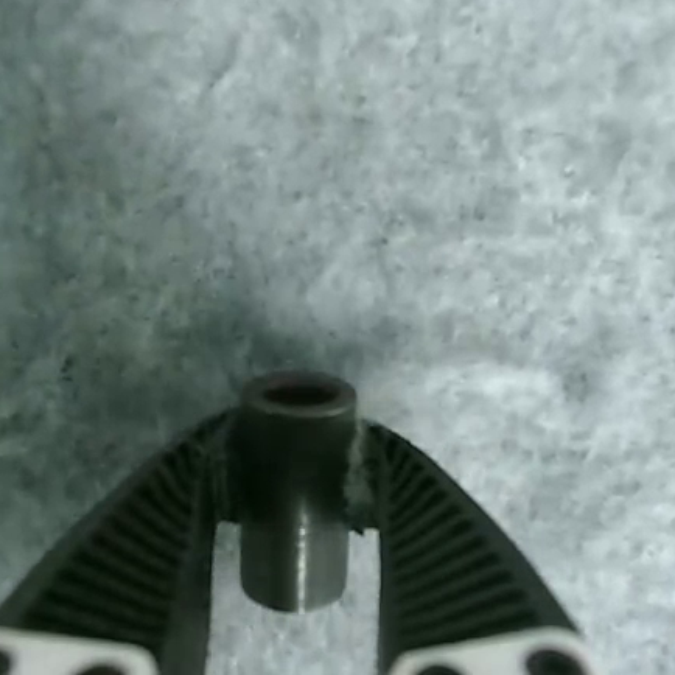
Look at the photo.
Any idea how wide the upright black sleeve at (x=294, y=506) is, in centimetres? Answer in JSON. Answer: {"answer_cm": 2.3}
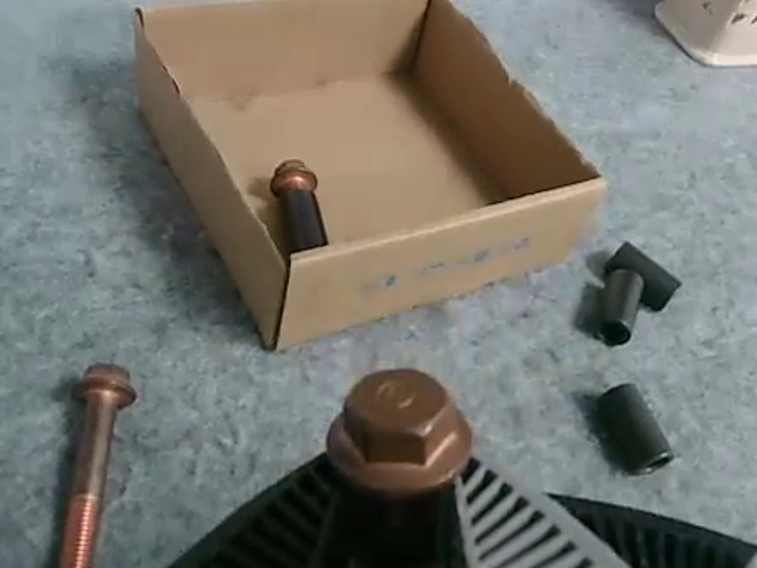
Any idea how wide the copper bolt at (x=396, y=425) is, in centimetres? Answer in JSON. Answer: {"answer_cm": 2.0}
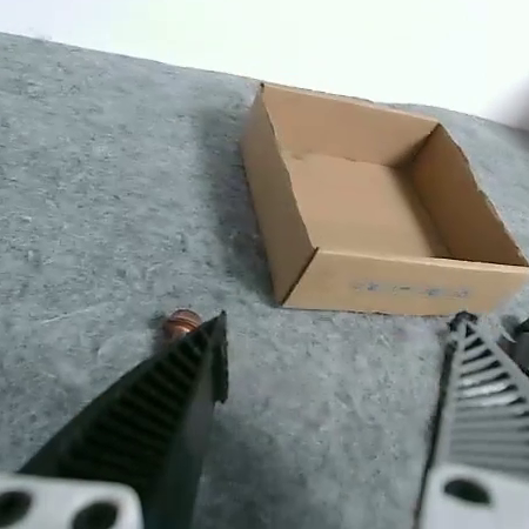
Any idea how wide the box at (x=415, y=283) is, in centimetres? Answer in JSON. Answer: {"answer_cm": 16.4}
